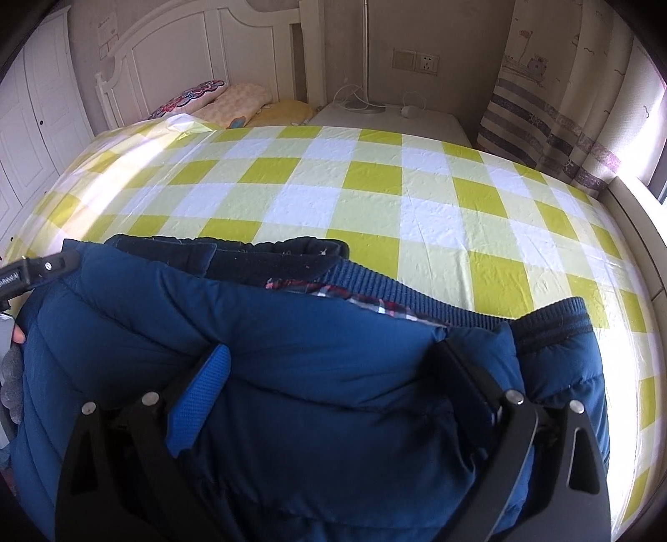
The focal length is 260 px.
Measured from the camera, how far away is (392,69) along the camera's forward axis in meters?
0.716

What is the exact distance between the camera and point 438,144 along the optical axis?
29.3 cm

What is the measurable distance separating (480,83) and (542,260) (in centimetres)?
93.1

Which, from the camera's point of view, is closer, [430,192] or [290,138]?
[430,192]

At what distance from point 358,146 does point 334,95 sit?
2.617 feet

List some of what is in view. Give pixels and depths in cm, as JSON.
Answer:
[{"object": "yellow-and-white checked bed cover", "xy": [375, 187], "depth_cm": 23.1}, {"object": "puffy blue jacket", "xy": [313, 375], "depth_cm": 9.3}, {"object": "puffy navy quilted jacket", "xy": [291, 355], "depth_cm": 9.4}]

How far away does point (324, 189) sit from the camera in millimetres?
232

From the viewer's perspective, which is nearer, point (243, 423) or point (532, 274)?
point (243, 423)

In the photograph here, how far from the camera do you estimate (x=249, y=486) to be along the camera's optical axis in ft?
0.221

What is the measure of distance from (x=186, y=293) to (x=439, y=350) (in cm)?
11.2

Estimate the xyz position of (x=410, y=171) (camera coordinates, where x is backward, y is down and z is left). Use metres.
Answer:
(-0.250, -0.111, -0.082)

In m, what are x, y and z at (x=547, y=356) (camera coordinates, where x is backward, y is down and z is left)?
(-0.093, 0.041, -0.109)

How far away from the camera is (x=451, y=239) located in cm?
19.0

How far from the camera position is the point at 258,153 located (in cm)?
29.0

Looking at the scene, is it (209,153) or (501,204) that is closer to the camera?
(501,204)

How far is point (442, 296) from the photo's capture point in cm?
15.9

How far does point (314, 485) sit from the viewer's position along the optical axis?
6.9 cm

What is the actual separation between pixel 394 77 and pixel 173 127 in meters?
0.805
